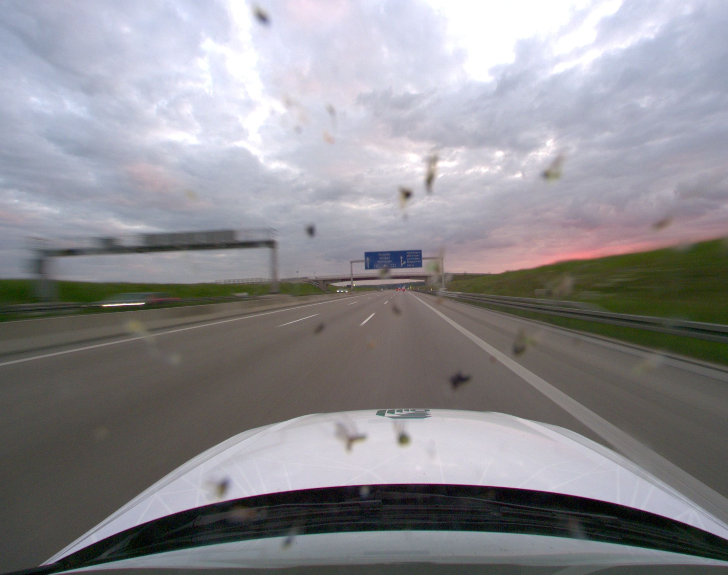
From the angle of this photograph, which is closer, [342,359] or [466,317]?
[342,359]

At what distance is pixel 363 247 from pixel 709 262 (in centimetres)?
6454

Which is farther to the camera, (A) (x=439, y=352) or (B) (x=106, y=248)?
(B) (x=106, y=248)

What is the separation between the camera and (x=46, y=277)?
3226 centimetres

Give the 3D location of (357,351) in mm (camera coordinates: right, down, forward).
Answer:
(-112, 1520, 7984)

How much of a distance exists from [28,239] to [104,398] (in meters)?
36.6

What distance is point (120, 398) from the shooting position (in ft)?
17.0

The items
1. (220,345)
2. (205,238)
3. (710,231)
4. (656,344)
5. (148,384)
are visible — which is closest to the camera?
(148,384)

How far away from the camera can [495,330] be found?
10.8m

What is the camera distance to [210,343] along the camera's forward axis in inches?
407

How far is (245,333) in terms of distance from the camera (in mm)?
12378

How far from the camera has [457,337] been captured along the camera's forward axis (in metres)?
9.61

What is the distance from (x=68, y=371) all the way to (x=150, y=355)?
1489 mm

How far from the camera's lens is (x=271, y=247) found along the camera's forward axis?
29789 millimetres

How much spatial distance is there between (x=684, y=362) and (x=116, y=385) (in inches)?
401

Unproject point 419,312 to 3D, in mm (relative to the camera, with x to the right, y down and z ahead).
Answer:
(3527, 1496, 19968)

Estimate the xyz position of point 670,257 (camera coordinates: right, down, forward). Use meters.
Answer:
(13.94, -1.34, 13.45)

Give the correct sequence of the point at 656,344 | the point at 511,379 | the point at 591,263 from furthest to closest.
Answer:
1. the point at 591,263
2. the point at 656,344
3. the point at 511,379

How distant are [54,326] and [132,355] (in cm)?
405

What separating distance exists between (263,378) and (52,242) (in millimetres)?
38185

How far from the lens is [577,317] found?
965 cm

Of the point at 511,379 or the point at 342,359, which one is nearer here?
the point at 511,379

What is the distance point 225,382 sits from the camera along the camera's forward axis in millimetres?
5832
